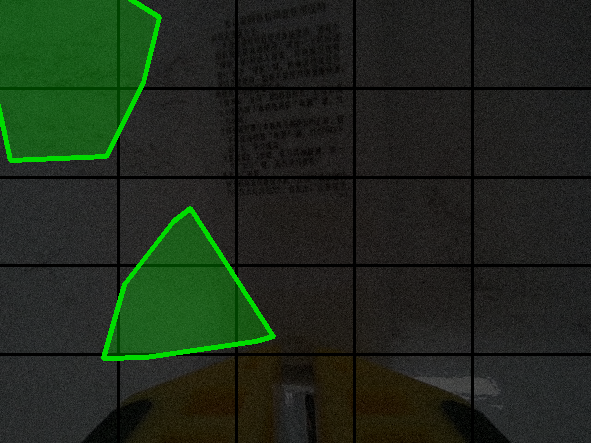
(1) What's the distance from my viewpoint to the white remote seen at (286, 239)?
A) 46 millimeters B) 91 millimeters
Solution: B
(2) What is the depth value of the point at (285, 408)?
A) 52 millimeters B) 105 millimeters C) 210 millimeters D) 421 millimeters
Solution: B
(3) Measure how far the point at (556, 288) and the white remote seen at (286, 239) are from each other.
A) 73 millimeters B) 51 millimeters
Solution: A
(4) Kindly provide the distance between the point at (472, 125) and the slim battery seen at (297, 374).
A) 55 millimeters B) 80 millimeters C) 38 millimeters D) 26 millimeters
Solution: B
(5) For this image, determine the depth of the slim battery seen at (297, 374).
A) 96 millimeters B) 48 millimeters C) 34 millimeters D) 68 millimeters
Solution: A
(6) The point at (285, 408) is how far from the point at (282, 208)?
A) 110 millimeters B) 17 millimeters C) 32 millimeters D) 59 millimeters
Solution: D
